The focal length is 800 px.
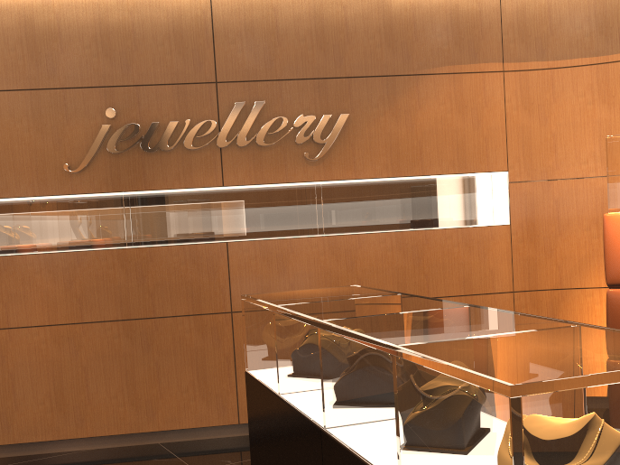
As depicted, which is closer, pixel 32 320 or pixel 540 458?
pixel 540 458

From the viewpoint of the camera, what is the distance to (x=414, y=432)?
1953 mm

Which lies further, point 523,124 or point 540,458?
point 523,124

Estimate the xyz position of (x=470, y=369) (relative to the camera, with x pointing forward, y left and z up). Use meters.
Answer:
(1.68, -0.34, -0.29)

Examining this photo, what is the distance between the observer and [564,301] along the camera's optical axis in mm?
6062

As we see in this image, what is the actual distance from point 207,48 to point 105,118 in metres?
0.88

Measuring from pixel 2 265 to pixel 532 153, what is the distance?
397 cm

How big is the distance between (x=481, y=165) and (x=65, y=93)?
3.07 metres

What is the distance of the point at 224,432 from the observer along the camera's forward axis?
590 cm

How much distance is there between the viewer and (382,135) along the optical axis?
19.5 ft

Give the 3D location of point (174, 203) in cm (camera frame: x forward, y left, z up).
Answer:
(581, 98, 21)

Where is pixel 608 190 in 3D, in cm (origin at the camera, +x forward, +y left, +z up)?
(520, -195, 28)

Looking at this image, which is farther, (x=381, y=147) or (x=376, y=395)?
(x=381, y=147)

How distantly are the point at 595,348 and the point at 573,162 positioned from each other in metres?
4.46

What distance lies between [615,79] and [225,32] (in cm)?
288

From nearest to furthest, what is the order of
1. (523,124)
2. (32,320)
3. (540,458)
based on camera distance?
1. (540,458)
2. (32,320)
3. (523,124)

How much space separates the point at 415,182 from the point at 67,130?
2541 millimetres

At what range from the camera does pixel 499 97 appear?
605 centimetres

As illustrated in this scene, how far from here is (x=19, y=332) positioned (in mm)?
5690

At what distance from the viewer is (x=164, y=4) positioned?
5.79 meters

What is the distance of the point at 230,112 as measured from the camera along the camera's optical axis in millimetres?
5839

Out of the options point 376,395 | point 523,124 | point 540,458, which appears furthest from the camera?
point 523,124

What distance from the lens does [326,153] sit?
233 inches
